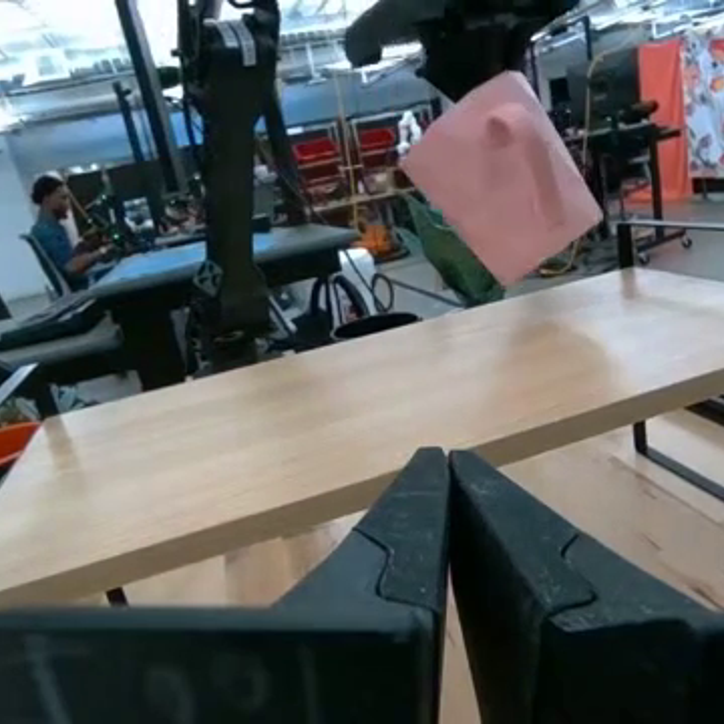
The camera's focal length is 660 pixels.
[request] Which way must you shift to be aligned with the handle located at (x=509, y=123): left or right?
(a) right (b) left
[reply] (a) right
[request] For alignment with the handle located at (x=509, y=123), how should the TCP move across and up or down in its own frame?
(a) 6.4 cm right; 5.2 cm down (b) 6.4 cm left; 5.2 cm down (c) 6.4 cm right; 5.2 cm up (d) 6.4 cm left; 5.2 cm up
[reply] (c) 6.4 cm right; 5.2 cm up
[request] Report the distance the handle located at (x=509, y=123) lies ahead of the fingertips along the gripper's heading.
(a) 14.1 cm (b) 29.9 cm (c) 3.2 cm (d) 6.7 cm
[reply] (b) 29.9 cm
